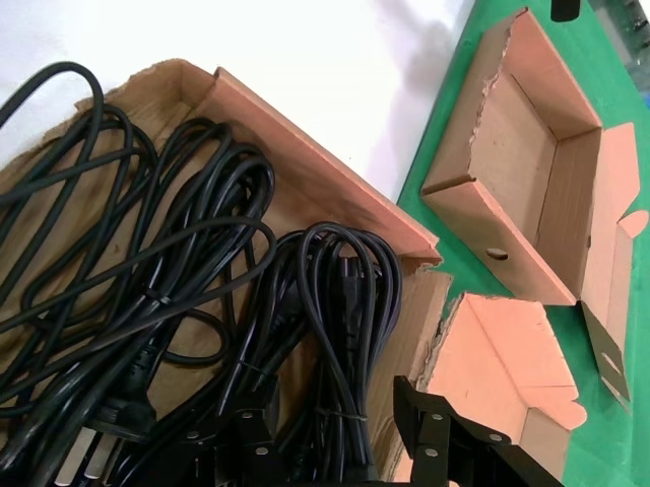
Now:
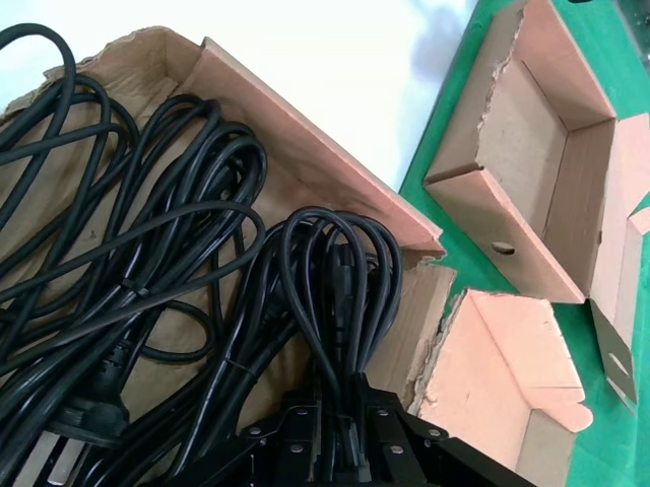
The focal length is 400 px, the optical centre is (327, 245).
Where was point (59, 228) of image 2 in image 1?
[87, 244]
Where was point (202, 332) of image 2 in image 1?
[217, 338]
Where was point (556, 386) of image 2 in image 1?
[550, 385]
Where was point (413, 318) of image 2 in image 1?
[413, 321]
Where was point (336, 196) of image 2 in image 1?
[339, 209]
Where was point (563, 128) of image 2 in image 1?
[552, 137]
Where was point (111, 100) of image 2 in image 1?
[133, 126]
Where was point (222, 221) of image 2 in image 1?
[236, 235]
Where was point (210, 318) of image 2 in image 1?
[225, 324]
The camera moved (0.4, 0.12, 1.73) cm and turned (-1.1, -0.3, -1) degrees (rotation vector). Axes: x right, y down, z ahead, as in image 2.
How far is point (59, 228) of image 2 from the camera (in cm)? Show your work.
In image 1: (87, 244)
Lens distortion: small
With the camera's turn undone = (87, 244) rotated by (1.1, 0.3, 1) degrees = (90, 232)
Disparity in x = 90 - 59 = 31 px
Pixels from centre = 90 - 327 = -237 px
Depth = (focal length × move right - pixels from centre × move ahead) / disparity = (400 × 0.4 - (-237) × 1.73) / 31 = (160 - (-410.01)) / 31 = 570.01 / 31 = 18.4 cm
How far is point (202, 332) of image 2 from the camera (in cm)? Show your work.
In image 1: (217, 338)
Lens distortion: small
With the camera's turn undone = (217, 338) rotated by (1.1, 0.3, 1) degrees = (218, 328)
Disparity in x = 218 - 202 = 16 px
Pixels from centre = 218 - 327 = -109 px
Depth = (focal length × move right - pixels from centre × move ahead) / disparity = (400 × 0.4 - (-109) × 1.73) / 16 = (160 - (-188.57)) / 16 = 348.57 / 16 = 21.8 cm
